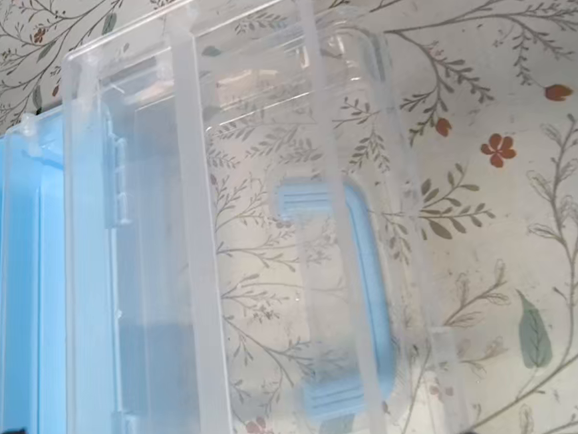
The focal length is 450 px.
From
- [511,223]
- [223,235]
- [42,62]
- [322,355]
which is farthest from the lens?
[42,62]

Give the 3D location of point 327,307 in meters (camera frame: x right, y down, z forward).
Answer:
(0.021, 0.051, 0.276)

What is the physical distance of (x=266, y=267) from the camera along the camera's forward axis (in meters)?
0.294

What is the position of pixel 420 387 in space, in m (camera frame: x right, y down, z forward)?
(0.068, 0.085, 0.252)

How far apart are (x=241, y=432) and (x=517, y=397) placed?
15.5 centimetres

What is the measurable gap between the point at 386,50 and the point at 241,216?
13.8 cm

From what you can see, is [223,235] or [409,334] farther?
[223,235]

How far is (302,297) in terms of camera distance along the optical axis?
283mm

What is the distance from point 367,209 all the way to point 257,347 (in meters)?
0.107

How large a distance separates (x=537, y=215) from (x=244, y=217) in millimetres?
169

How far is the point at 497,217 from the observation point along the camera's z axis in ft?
0.833

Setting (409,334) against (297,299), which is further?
(297,299)

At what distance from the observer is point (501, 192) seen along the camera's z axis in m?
0.255

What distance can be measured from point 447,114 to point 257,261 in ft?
0.470

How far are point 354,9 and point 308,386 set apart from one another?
0.749 feet

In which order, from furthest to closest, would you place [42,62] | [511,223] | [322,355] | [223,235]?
[42,62]
[223,235]
[322,355]
[511,223]

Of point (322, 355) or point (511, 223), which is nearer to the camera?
point (511, 223)

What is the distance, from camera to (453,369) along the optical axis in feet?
0.817

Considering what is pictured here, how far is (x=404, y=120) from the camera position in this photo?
10.99 inches

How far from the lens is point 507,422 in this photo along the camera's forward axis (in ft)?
0.779

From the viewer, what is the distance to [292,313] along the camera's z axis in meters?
0.283

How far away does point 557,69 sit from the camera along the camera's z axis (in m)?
0.256

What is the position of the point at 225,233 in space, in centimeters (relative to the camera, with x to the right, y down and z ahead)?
(-4.6, 1.0, 30.8)
